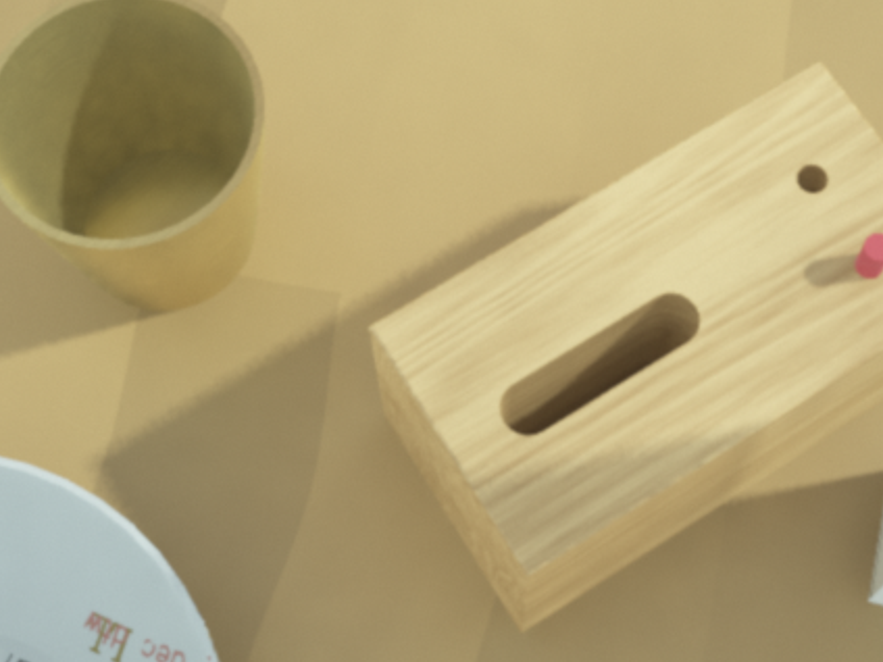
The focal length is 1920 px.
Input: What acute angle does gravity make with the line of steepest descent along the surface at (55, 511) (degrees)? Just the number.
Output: 22
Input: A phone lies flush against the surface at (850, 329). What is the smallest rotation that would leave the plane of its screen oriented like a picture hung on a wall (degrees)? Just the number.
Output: 90
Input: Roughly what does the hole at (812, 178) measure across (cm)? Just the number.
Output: 0.6
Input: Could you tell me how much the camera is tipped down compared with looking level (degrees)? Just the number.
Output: 72
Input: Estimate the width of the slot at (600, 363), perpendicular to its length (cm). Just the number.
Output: 1.1
